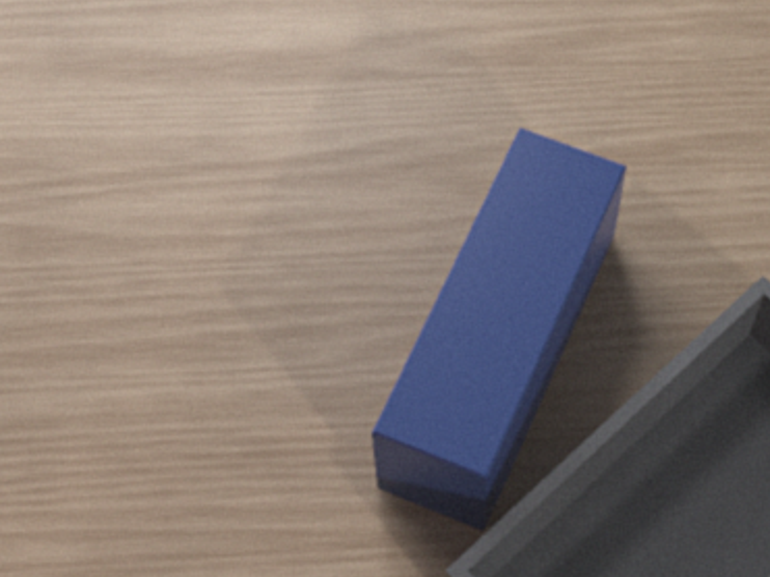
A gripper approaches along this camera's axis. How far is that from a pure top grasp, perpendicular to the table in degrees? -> about 27°
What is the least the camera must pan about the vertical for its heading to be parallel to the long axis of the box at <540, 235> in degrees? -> about 28°
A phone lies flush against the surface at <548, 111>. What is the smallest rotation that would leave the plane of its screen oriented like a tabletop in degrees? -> about 0°
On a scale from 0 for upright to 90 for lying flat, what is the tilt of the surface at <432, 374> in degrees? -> about 90°
